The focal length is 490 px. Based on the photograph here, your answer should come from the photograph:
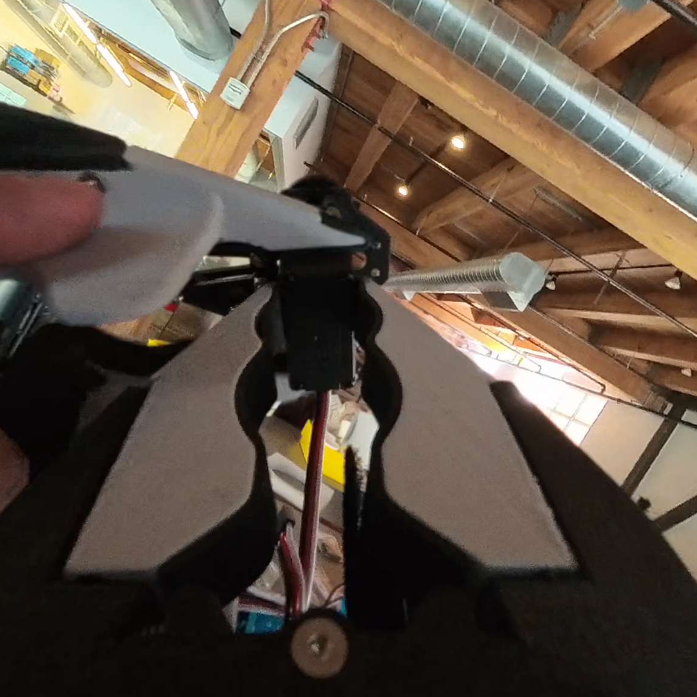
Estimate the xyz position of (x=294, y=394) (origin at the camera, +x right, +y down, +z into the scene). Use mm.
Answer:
(-17, 13, 146)

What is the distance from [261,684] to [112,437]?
1.90 inches

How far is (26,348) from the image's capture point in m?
0.135

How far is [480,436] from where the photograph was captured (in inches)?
3.31

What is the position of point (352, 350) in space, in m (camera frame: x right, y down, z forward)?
(0.000, 0.000, 0.136)

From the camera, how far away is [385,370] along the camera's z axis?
101mm

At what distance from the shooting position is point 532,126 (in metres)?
2.825

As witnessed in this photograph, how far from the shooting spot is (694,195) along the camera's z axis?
101.51 inches

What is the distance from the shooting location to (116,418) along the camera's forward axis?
0.278 ft

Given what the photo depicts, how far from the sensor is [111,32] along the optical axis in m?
3.762

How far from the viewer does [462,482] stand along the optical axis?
76 mm

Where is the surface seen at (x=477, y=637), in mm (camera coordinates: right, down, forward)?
(14, 31, 54)

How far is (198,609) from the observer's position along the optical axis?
58 millimetres
